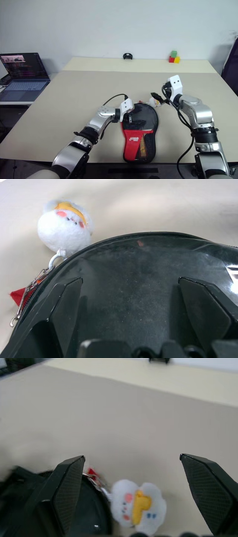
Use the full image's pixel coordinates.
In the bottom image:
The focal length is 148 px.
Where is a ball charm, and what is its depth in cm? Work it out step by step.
Location: (137, 511)
Opposite edges: (110, 503), (166, 511)
Size in the image = √((166 − 110)² + (511 − 503)²) = 57 px
Real size ≈ 6.3 cm
Distance = focal length × real size ÷ size in the image = 148 × 6.3 ÷ 57 = 16.4 cm
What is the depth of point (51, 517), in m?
0.060
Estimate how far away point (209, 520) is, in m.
0.074
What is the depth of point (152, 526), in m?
0.153
